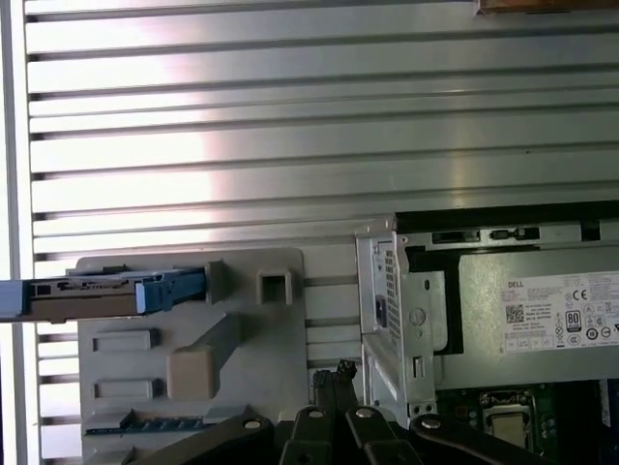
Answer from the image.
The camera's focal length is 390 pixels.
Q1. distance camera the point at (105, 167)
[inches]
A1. About 15 inches.

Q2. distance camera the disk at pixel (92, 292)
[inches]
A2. About 9 inches.

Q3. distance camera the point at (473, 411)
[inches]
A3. About 14 inches.

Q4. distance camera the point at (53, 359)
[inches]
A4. About 15 inches.

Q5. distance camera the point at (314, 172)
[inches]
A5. About 15 inches.

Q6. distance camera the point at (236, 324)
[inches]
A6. About 14 inches.

